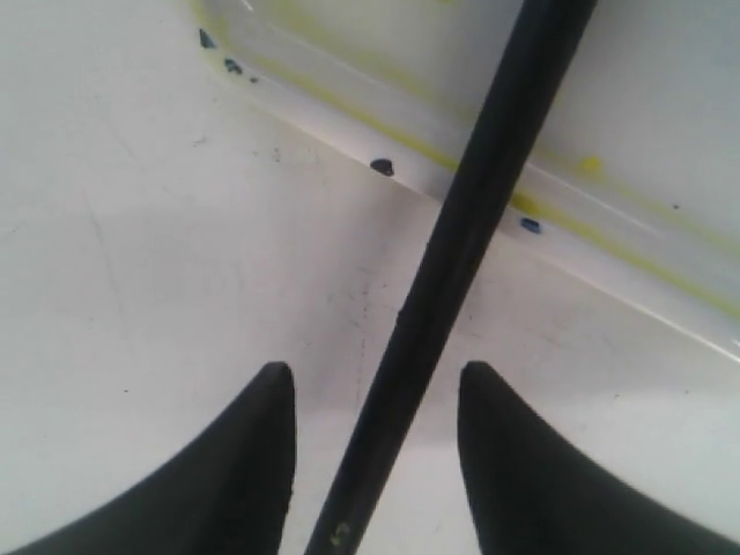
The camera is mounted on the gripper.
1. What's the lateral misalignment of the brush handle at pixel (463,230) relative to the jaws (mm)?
17 millimetres to the right.
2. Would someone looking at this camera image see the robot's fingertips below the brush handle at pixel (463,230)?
Yes.
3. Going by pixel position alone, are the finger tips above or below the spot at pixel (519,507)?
Above.
